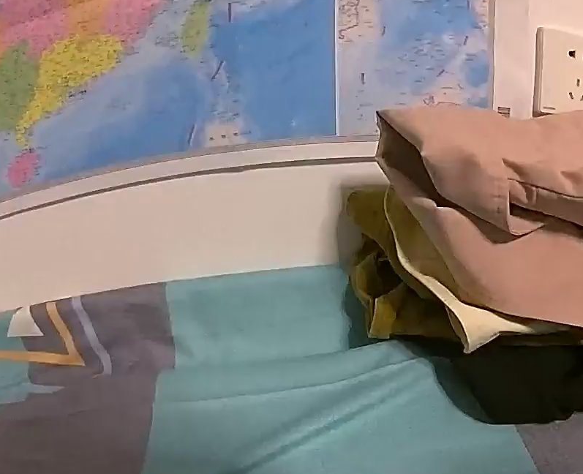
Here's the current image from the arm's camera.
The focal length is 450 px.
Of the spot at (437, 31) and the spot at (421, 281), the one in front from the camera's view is the spot at (421, 281).
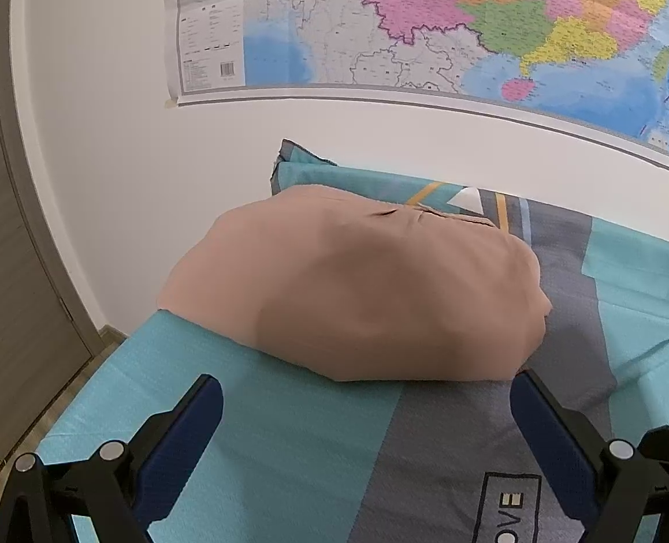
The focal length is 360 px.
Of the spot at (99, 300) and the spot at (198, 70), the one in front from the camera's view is the spot at (198, 70).
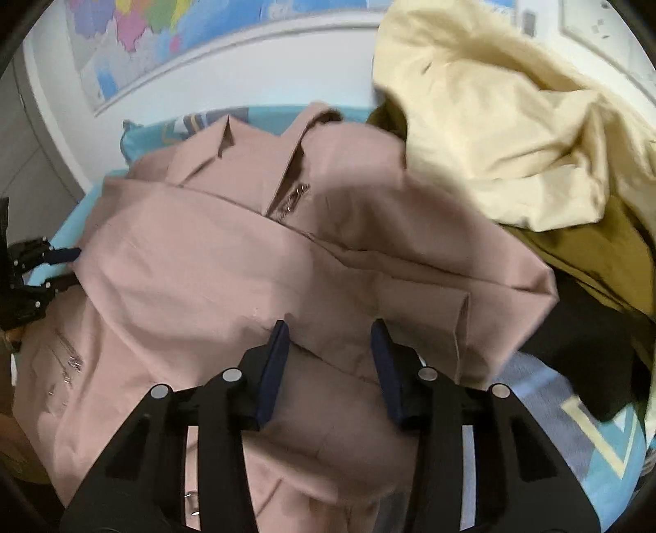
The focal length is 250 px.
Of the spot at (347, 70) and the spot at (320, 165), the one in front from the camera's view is the spot at (320, 165).
